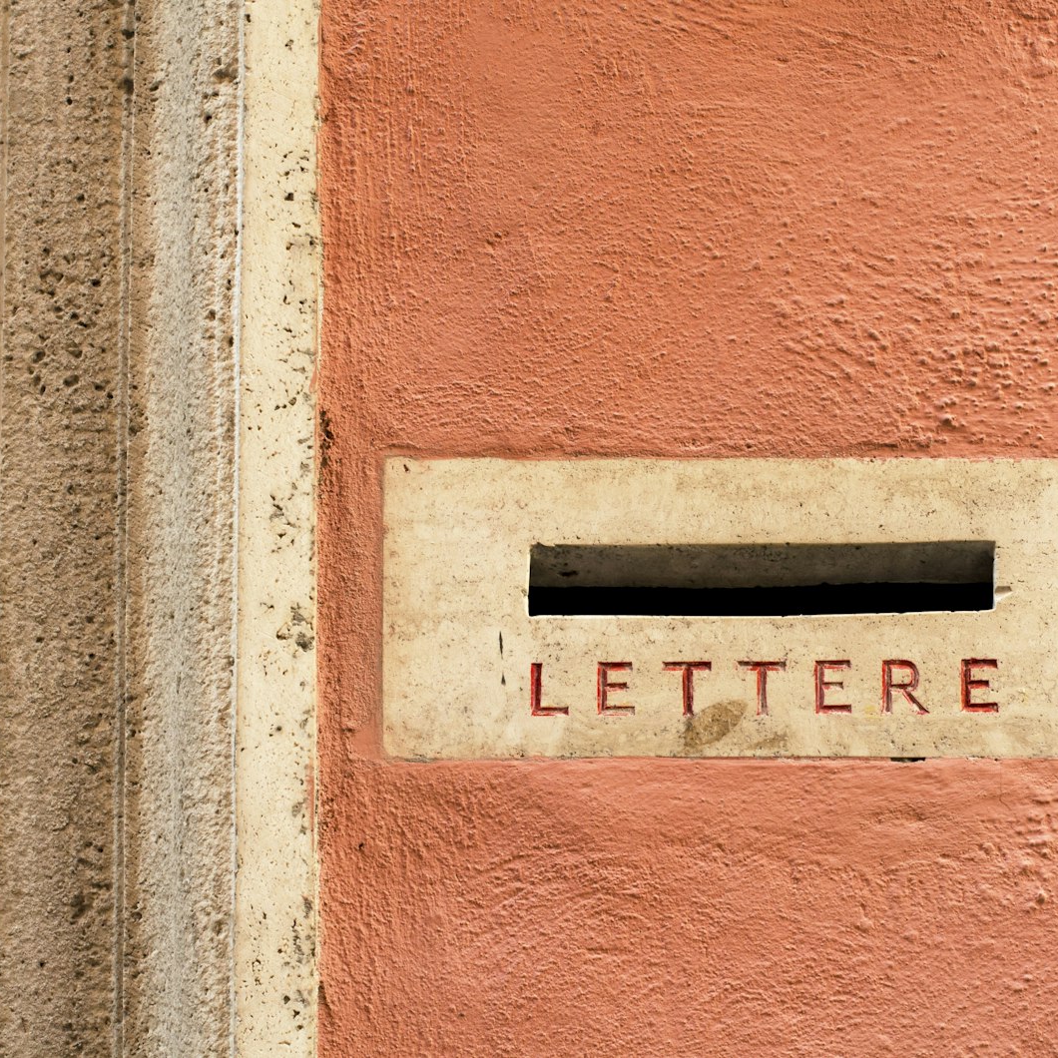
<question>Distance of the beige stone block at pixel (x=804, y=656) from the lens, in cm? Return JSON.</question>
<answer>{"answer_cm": 59.4}</answer>
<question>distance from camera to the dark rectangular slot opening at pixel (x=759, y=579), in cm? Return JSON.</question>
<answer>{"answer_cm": 60.9}</answer>
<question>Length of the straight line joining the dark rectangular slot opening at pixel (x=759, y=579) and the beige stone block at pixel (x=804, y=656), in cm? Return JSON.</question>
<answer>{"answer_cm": 4.5}</answer>
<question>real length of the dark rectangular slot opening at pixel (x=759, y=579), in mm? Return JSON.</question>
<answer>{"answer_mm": 232}</answer>
